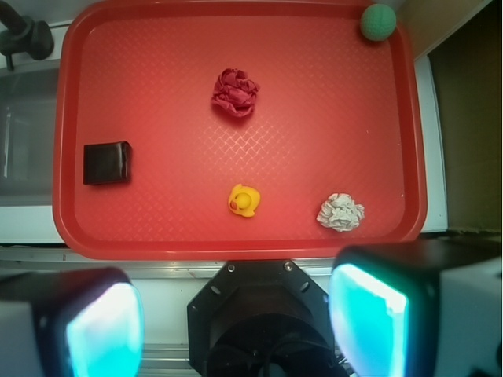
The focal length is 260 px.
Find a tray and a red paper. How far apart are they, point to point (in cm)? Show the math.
Tray: pixel (157, 235), depth ≈ 28.6 cm
Red paper: pixel (234, 93), depth ≈ 27.9 cm
Difference across the image ≈ 17.7 cm
Depth difference = 28.6 − 27.9 = 0.7 cm
Straight-line distance = √(difference across the image² + depth difference²) = √(17.7² + 0.7²) = 17.7 cm
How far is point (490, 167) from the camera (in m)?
0.240
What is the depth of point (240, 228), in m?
0.288
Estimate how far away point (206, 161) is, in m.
0.292
